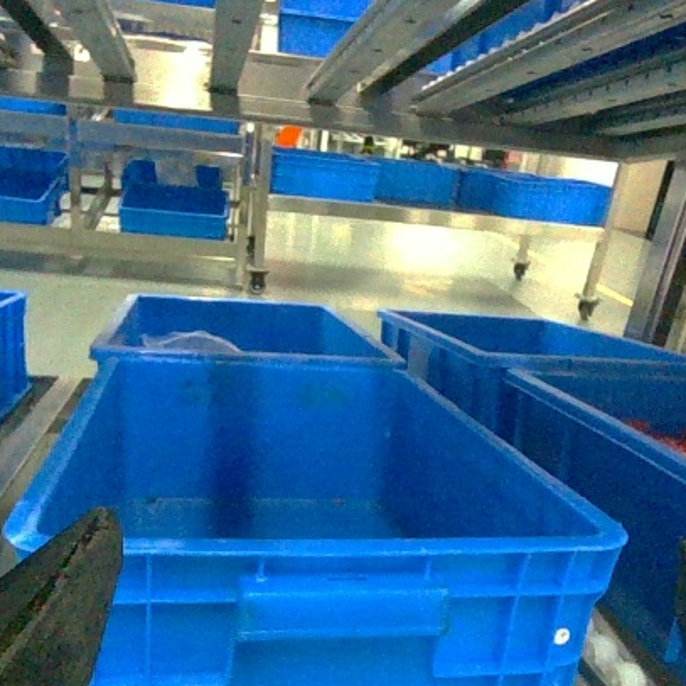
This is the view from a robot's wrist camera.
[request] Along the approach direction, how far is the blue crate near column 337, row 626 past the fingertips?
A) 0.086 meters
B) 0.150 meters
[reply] B
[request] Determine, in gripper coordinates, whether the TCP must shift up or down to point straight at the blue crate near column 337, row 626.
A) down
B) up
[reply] A
